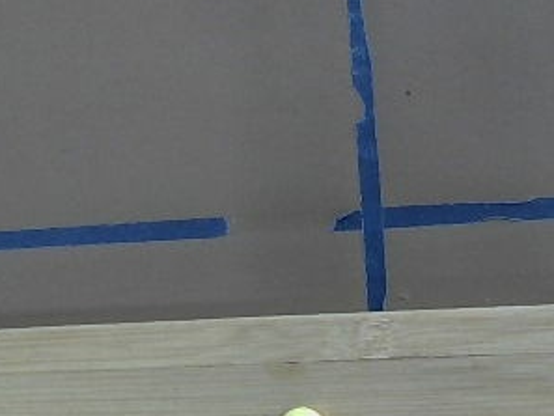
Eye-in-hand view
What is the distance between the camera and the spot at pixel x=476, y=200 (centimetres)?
38.8
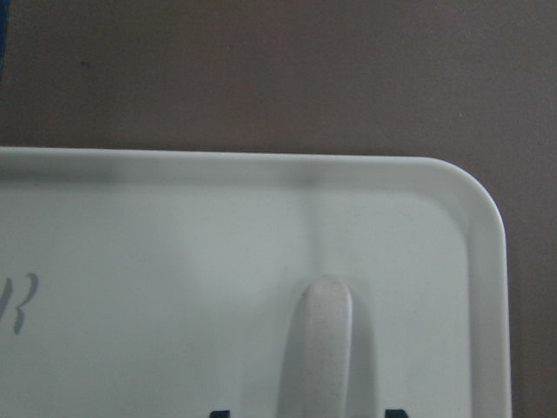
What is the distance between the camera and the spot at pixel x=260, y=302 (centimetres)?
16.4
